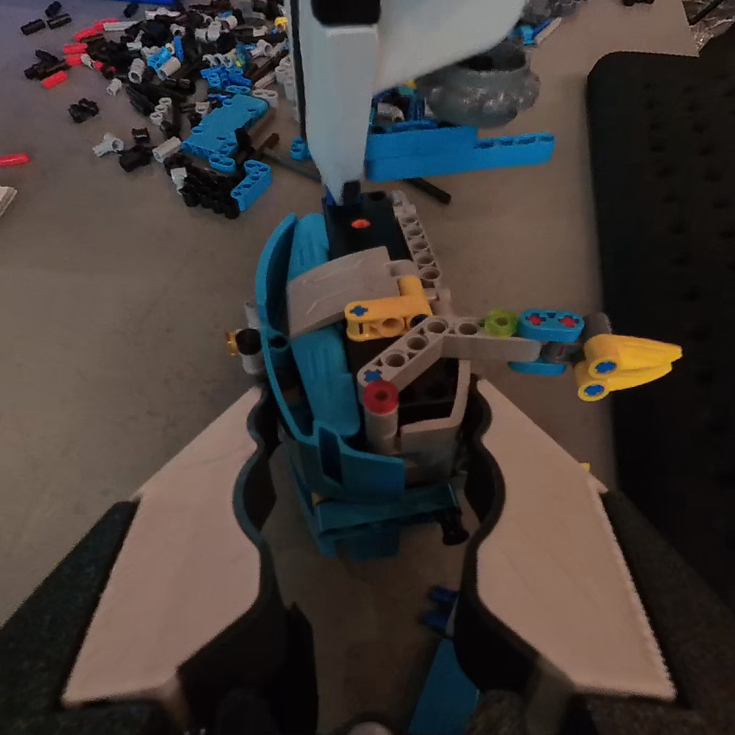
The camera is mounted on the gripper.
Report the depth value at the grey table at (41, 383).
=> 210 millimeters.
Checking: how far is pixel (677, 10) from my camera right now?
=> Its depth is about 425 millimeters.
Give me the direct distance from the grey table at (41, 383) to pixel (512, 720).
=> Looks like 222 millimeters.
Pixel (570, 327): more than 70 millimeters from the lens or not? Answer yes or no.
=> Yes.
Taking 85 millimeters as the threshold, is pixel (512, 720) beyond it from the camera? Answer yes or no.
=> No.
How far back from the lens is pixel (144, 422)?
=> Its depth is about 199 millimeters.
